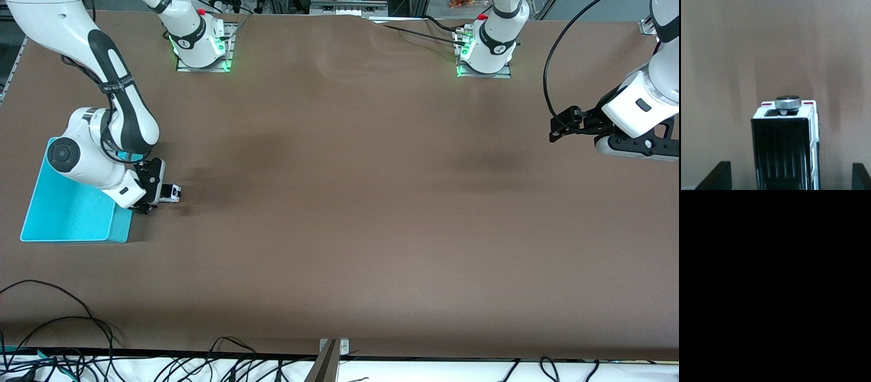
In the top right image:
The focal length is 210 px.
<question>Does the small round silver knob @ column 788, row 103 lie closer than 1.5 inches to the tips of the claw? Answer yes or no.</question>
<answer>No.</answer>
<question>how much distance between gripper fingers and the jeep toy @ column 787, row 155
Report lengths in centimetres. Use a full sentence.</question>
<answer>Right now, the jeep toy @ column 787, row 155 is 3.4 centimetres from the gripper tips.</answer>
